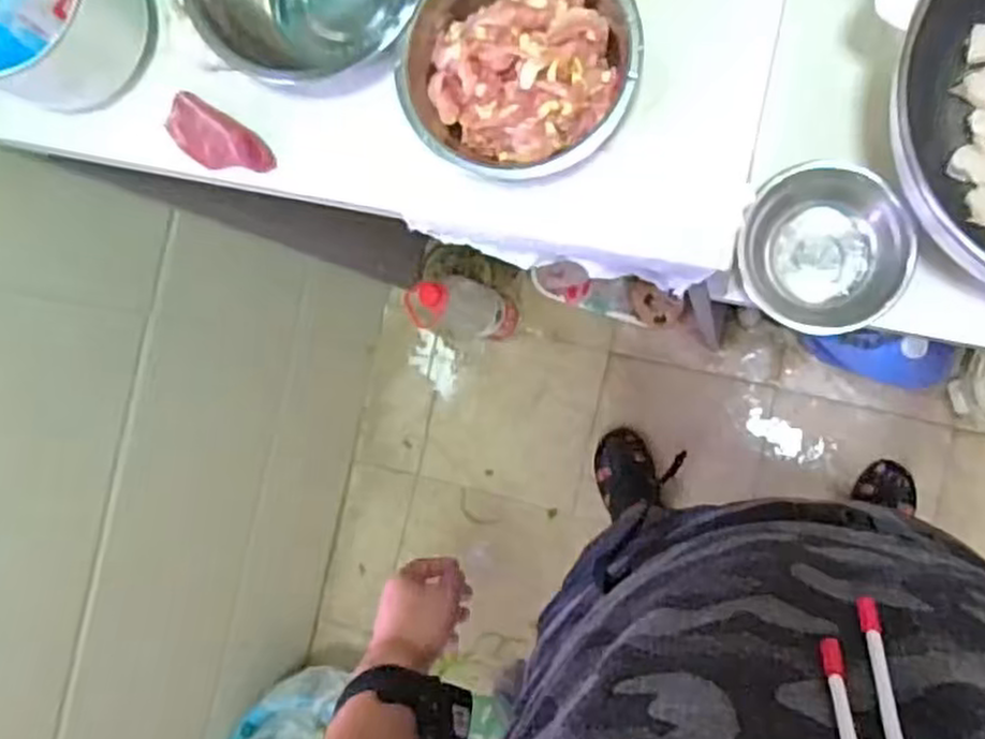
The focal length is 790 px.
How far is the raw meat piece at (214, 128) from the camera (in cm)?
54.6
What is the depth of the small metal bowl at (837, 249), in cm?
61.6
